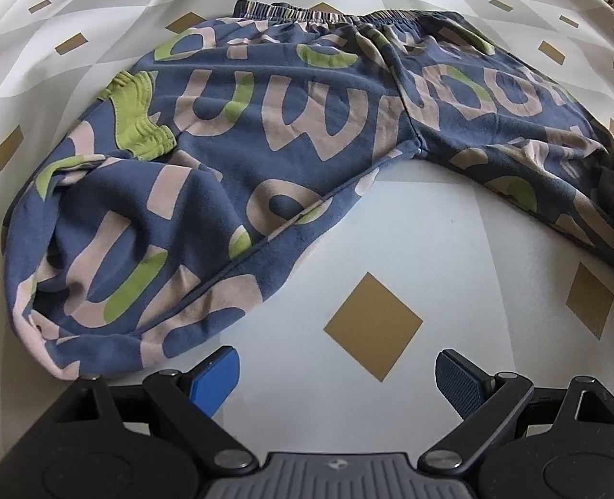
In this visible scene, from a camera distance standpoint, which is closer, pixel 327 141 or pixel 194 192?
pixel 194 192

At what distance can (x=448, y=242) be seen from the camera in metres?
0.216

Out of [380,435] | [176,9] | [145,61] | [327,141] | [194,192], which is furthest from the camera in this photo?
[176,9]

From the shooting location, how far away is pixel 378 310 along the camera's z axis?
0.195m

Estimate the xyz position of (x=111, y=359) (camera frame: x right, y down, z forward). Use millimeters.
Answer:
(-96, 51, 150)

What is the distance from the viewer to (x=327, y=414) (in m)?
0.171

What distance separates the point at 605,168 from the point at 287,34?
33.0 centimetres

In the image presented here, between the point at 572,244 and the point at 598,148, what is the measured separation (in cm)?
11.3

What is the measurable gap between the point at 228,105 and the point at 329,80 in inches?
3.15

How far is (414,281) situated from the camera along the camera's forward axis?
0.203 meters

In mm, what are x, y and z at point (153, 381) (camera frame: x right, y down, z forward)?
(-44, 36, 90)

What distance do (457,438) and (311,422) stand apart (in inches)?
4.75

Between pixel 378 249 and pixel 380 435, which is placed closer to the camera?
pixel 380 435

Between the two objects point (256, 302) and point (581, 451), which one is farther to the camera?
point (256, 302)

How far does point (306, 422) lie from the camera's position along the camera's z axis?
16.9 centimetres

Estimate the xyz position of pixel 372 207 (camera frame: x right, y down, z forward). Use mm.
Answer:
(41, -27, 223)

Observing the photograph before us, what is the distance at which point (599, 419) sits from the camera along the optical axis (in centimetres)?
6.3

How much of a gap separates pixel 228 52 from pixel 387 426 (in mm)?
305

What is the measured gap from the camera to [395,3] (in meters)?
0.410

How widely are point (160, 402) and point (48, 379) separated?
152 mm

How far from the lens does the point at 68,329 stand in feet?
0.568

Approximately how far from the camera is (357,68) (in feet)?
0.893

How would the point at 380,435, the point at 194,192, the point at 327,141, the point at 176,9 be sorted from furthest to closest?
the point at 176,9, the point at 327,141, the point at 194,192, the point at 380,435
